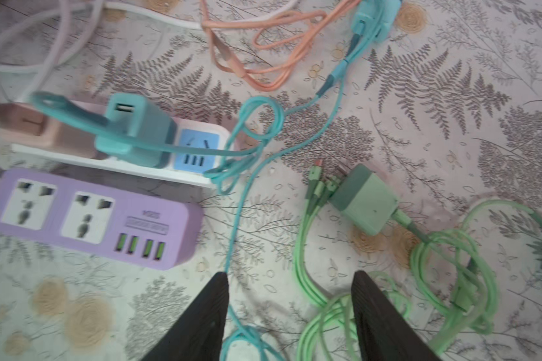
In this image, should the gripper shift left or right to widen the gap between itself and the teal plug?
right
Locate the loose green charger at 363,200 first; is the teal plug on its left or right side in the image?
left
If the robot picked up the teal charger at 383,7 and carried it to the teal plug, would that object end up farther from the camera or closer to it than where it started?
closer
In the frame, is the teal plug to the right or to the left of the teal charger at 383,7?
left
Would the gripper's fingertips be past the loose green charger at 363,200 after a 70 millimetres push forward? True or false?
false
in the photo, does the loose green charger at 363,200 have to go down or up to get to the teal charger at 383,7?
up
Moving the teal plug toward the teal charger at 383,7: up or down, as seen in the picture?
up
